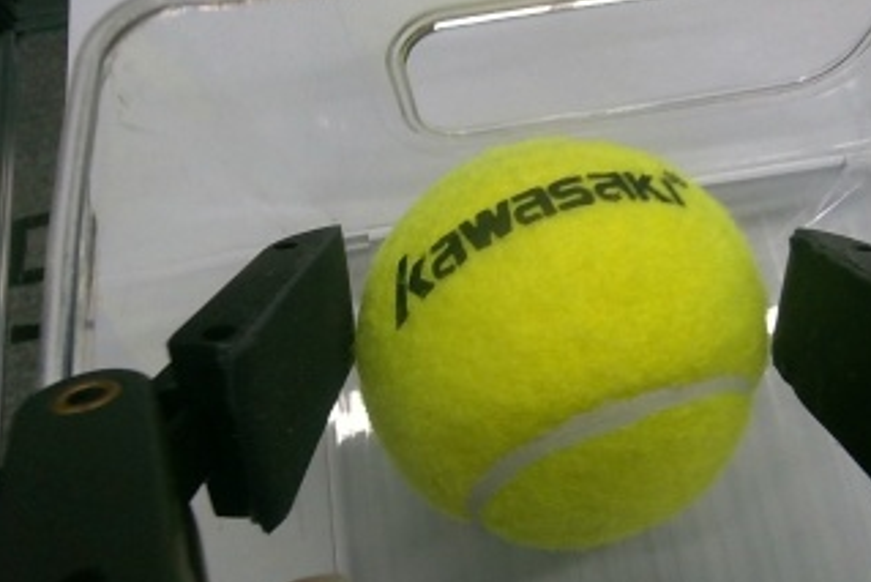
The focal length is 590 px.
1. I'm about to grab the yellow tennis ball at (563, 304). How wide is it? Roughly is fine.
2 in
